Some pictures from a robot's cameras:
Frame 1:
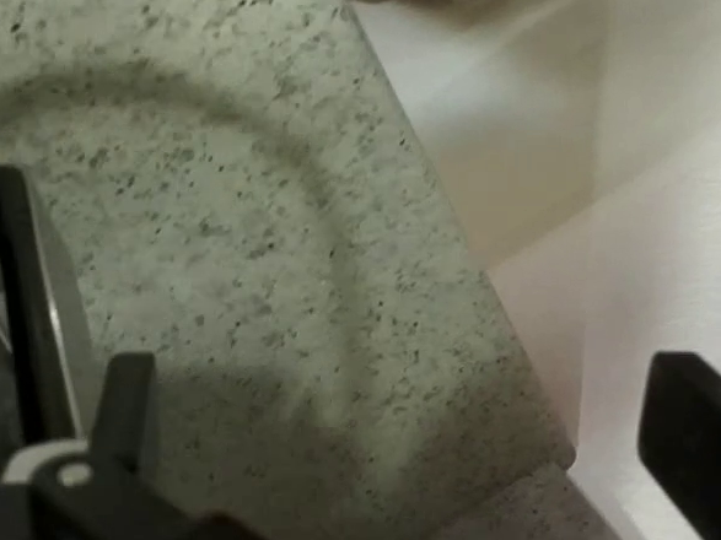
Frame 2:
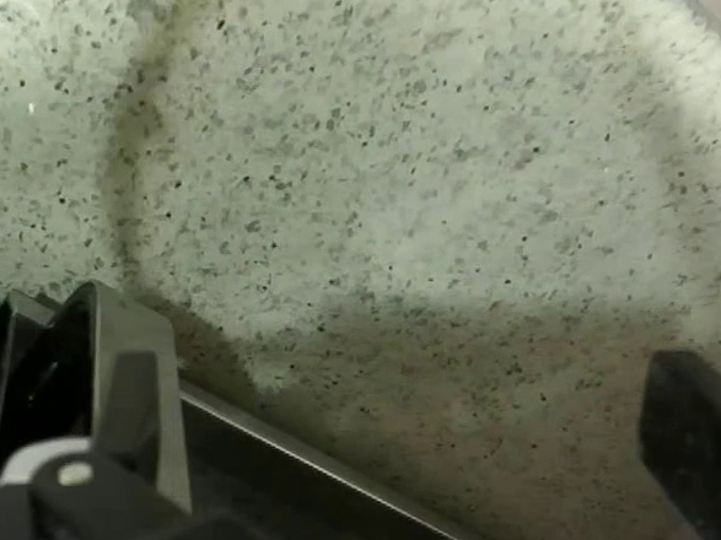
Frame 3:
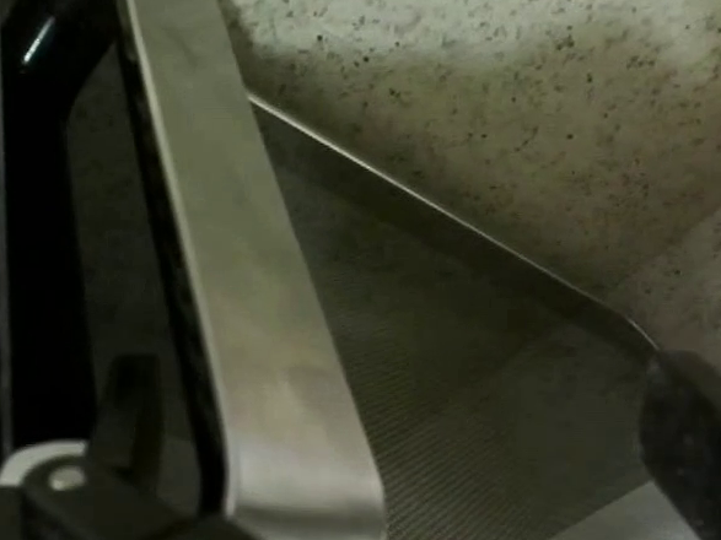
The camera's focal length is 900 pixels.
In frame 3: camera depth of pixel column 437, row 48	36.9 centimetres
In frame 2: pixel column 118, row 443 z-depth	12.1 centimetres
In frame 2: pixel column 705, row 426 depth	14.9 centimetres
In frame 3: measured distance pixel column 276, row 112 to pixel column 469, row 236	12.1 centimetres
